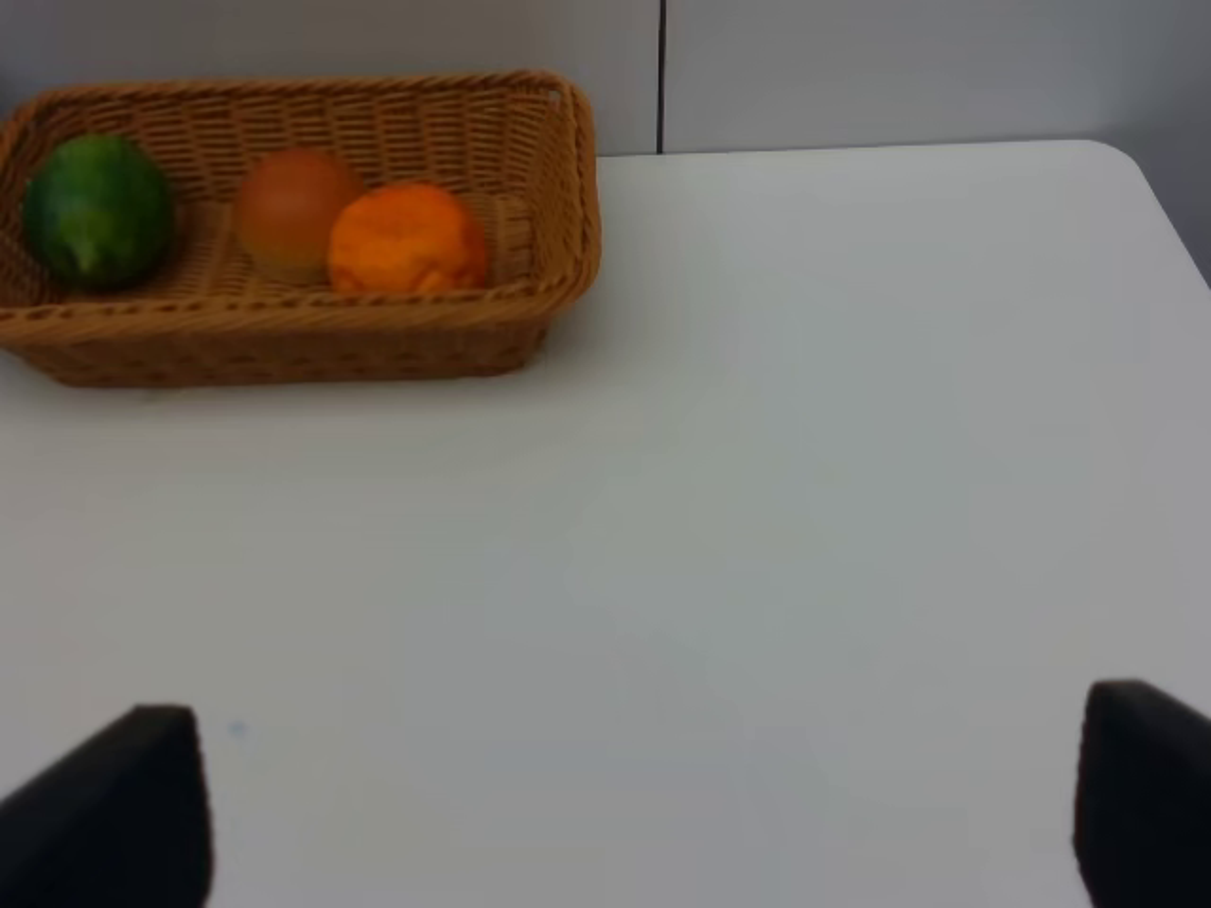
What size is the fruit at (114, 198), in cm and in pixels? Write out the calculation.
Real size ≈ 7.1 cm
Endpoints: (46, 267), (152, 161)
Size in the image = √((152 - 46)² + (267 - 161)²) = 150 px
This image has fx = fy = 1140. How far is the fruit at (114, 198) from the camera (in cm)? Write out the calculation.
Depth = focal length × real size / size in the image = 1140 × 7.1 / 150 = 54.0 cm
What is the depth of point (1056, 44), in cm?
62.8
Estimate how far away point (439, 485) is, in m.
0.501
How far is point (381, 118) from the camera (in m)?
0.609
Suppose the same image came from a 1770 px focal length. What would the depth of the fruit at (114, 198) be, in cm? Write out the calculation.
Depth = focal length × real size / size in the image = 1770 × 7.1 / 150 = 83.8 cm
